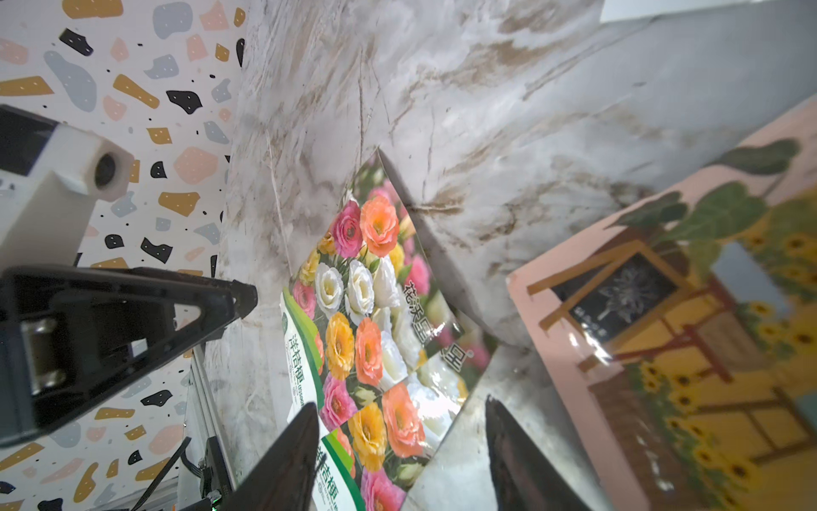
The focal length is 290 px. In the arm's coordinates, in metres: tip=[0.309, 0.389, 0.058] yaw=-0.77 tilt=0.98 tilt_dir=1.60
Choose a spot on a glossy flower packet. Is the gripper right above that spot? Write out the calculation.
Glossy flower packet: at (389, 357)
Where the gripper would land: (465, 394)
Offset right in the image ≈ -0.043 m
Offset up in the image ≈ 0.008 m
Image right, in the arm's axes = (cos(yaw), sin(yaw)) = (cos(-0.77), sin(-0.77)) = (0.718, -0.696)
Image up, in the arm's axes = (-sin(yaw), cos(yaw)) = (0.696, 0.718)
Move = offset right * image right + offset up * image up = -0.043 * (0.718, -0.696) + 0.008 * (0.696, 0.718) = (-0.025, 0.036) m
New position = tip + move = (0.309, 0.389) + (-0.025, 0.036) = (0.284, 0.425) m
Length of the move = sqrt((-0.025)^2 + 0.036^2) = 0.044 m
Lined up (within 0.02 m)? 0.044 >= 0.02, so no
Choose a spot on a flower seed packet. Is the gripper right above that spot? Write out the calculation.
Flower seed packet: at (668, 307)
Where the gripper would land: (465, 394)
Offset right in the image ≈ 0.066 m
Offset up in the image ≈ 0.034 m
Image right, in the arm's axes = (cos(yaw), sin(yaw)) = (cos(-0.77), sin(-0.77)) = (0.718, -0.696)
Image up, in the arm's axes = (-sin(yaw), cos(yaw)) = (0.696, 0.718)
Move = offset right * image right + offset up * image up = 0.066 * (0.718, -0.696) + 0.034 * (0.696, 0.718) = (0.071, -0.022) m
New position = tip + move = (0.309, 0.389) + (0.071, -0.022) = (0.380, 0.367) m
Length of the move = sqrt(0.071^2 + (-0.022)^2) = 0.074 m
Lined up (within 0.02 m)? 0.074 >= 0.02, so no
